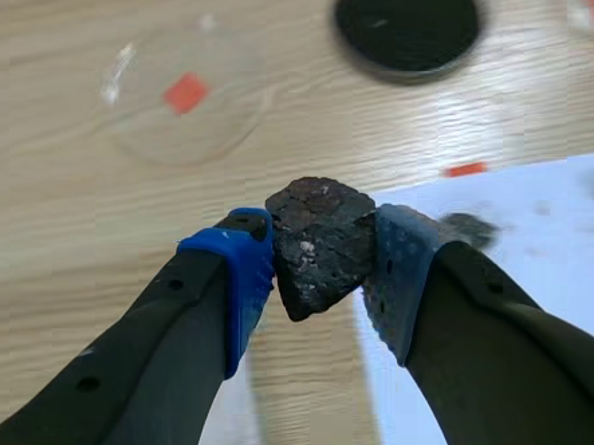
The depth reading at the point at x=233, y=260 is 4.3 in.
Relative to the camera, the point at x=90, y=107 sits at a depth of 11.6 in.
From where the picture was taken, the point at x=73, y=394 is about 2.9 in away.
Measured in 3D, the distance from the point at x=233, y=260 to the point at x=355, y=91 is 7.8 in.
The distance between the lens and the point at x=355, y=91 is 11.2 in.
